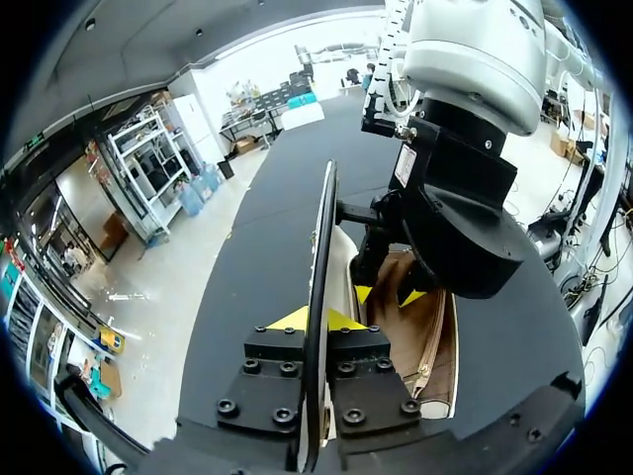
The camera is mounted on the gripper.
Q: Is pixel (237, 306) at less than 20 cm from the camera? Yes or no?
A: no
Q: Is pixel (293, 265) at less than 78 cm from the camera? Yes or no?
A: yes
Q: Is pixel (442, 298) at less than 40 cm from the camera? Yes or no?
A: yes
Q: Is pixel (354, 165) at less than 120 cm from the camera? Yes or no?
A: yes
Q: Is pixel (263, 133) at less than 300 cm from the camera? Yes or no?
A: no
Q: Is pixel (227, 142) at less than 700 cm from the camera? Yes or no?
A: yes
